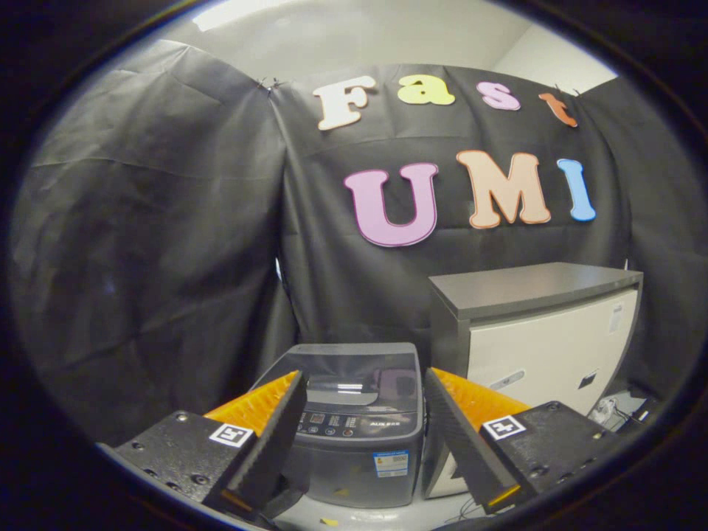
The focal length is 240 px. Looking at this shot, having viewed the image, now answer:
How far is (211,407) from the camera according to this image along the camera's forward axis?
0.41 m

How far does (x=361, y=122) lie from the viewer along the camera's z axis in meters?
0.67

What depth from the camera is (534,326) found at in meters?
0.25

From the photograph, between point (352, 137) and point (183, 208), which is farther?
point (352, 137)

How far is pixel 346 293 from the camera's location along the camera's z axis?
2.338ft

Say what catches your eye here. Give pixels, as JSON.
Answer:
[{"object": "plug strip", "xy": [637, 416]}, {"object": "small grey top-loading washing machine", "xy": [354, 428]}]

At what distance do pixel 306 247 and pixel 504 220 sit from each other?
0.61 m

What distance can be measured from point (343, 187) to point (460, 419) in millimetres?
707

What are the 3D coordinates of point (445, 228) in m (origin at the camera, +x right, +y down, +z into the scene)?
(0.260, -0.123, 0.655)

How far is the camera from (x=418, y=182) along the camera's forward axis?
64.6 cm

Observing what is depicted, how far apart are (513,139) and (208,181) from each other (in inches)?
37.62

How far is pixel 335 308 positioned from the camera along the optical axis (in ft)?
2.38

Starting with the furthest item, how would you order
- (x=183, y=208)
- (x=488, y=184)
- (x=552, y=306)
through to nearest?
(x=488, y=184)
(x=183, y=208)
(x=552, y=306)

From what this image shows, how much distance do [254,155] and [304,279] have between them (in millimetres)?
478

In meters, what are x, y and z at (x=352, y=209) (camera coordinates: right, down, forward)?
(-0.005, -0.187, 0.689)

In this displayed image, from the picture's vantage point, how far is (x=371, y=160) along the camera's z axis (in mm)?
669

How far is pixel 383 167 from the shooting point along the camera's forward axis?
0.67 metres

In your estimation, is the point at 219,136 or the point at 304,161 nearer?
the point at 219,136
